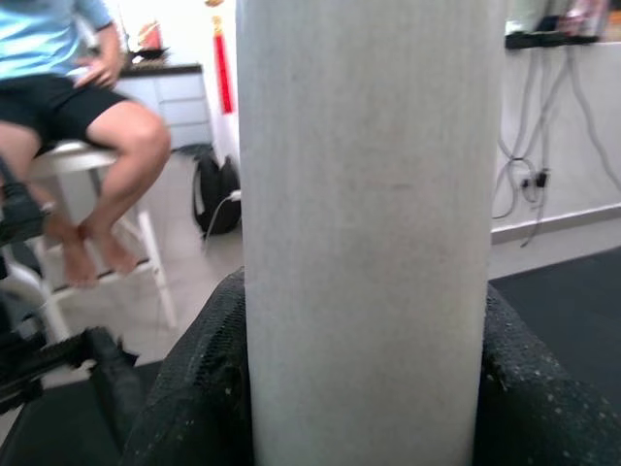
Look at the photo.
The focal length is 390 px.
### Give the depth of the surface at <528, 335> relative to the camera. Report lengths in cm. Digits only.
6.6

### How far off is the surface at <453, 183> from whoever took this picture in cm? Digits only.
5.4

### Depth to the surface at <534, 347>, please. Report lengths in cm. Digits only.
6.3

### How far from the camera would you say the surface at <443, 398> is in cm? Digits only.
5.7

